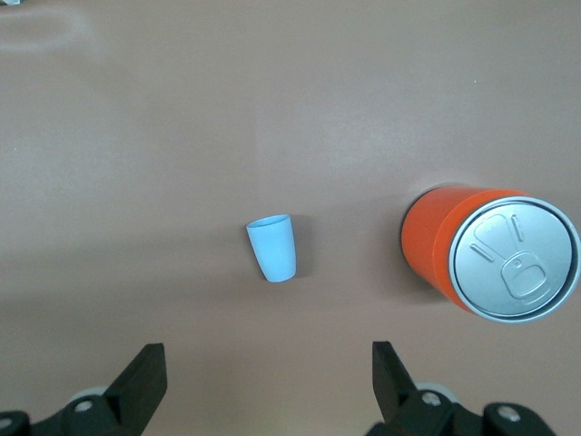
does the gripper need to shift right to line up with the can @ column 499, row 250 yes
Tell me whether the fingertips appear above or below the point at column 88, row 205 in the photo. below
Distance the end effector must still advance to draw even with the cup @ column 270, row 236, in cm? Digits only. 42.4
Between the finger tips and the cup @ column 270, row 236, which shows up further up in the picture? the cup @ column 270, row 236
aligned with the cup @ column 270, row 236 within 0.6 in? no
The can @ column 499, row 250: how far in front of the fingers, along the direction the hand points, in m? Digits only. 0.269
